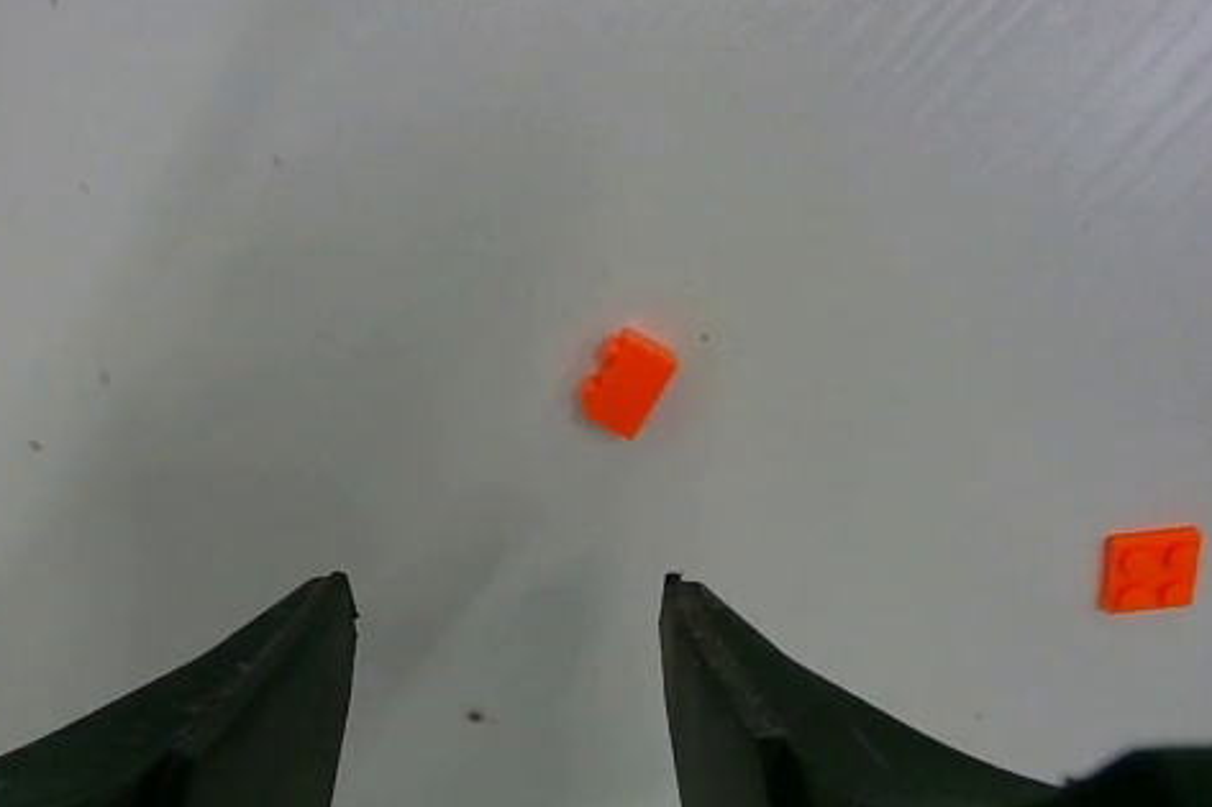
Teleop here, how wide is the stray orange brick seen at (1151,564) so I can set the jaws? Approximately 0.016 meters.
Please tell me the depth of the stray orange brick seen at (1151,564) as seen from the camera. Approximately 0.186 meters.
